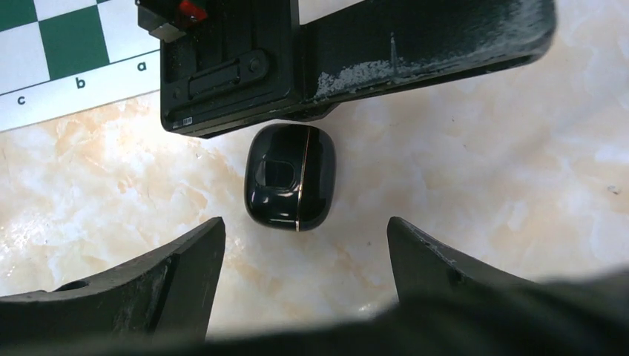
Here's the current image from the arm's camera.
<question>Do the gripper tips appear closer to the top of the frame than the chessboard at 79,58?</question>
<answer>no</answer>
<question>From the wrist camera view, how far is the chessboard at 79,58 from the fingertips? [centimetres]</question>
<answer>approx 16.5 cm</answer>
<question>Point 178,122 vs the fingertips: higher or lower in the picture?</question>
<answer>higher</answer>
